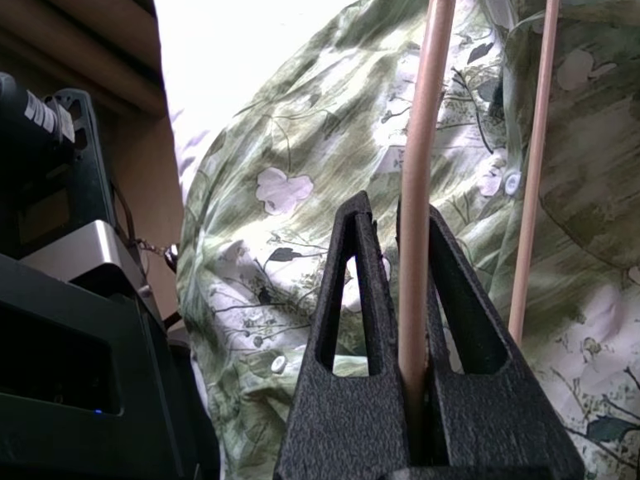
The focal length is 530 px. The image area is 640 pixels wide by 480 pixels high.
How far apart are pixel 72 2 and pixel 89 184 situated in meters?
0.94

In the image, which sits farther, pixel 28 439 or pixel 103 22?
pixel 103 22

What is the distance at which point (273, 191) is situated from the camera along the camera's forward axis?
0.45m

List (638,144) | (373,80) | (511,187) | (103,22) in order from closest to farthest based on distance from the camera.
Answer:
(638,144), (511,187), (373,80), (103,22)

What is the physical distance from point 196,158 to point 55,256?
0.558ft

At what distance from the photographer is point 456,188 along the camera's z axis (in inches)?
13.81

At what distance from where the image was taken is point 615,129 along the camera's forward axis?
10.97 inches

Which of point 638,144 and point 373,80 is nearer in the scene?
point 638,144

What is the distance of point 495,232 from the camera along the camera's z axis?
12.65 inches

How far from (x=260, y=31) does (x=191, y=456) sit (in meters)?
0.40

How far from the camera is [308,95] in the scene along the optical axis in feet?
1.48

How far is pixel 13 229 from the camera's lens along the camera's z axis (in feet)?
1.96

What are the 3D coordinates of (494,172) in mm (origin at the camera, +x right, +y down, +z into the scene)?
(115, -44, 343)

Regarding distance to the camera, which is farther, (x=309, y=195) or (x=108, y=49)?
(x=108, y=49)

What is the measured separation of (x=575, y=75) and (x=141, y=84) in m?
1.47

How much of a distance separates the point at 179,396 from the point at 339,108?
298 mm

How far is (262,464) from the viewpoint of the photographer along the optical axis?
14.57 inches

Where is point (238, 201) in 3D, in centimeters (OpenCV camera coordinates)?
(-6.7, -3.3, 45.2)

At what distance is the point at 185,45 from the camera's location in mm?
607

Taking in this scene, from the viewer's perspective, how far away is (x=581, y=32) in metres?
0.27

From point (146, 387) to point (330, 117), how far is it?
0.28 m

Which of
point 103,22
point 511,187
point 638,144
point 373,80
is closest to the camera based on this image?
point 638,144

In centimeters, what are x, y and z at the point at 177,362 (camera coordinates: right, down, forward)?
(-14.4, 12.4, 55.3)
